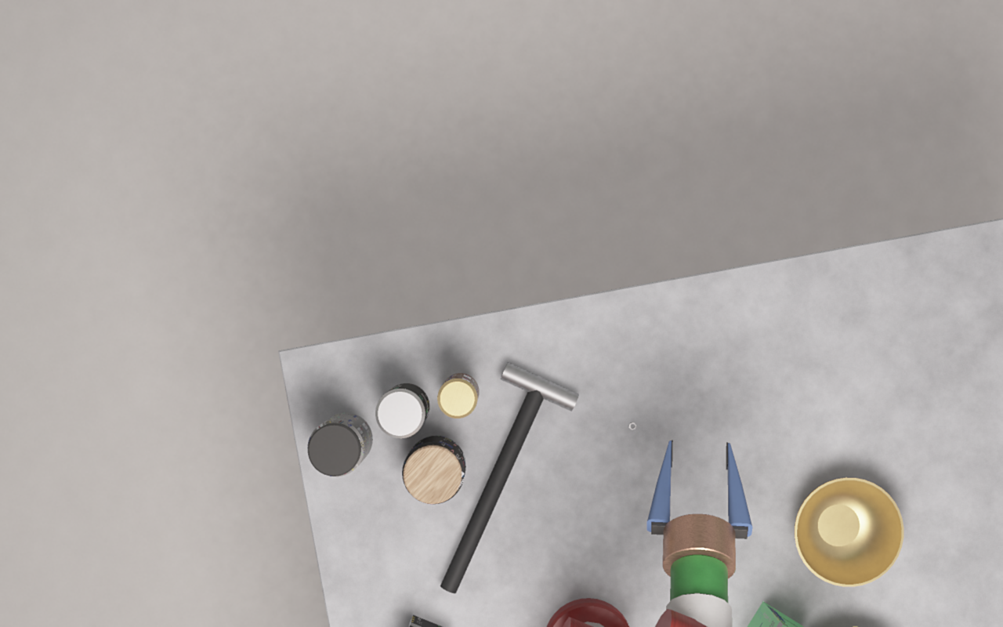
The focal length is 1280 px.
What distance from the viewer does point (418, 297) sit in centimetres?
273.3

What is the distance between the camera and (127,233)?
107.55 inches

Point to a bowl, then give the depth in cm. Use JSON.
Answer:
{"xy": [849, 532], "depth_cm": 181.6}

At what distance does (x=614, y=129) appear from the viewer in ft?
8.954

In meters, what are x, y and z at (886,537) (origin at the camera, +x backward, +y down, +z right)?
(-1.791, 0.312, 0.538)

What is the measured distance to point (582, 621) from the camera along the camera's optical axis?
5.859ft

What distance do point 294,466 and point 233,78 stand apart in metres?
0.836

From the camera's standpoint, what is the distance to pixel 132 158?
273.0 centimetres

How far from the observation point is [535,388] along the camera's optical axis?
5.878ft

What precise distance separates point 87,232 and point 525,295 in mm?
942

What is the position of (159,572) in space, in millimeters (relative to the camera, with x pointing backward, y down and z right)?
(-2739, 553, -730)

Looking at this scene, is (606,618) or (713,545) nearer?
(713,545)

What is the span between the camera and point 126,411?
2735mm

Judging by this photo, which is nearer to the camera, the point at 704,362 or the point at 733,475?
the point at 733,475

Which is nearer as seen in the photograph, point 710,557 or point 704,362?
point 710,557

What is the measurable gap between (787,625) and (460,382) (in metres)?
0.546

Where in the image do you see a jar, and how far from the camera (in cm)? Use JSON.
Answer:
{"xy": [339, 444], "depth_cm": 167.8}

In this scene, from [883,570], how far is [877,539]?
0.169 ft

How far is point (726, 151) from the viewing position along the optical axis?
8.955ft
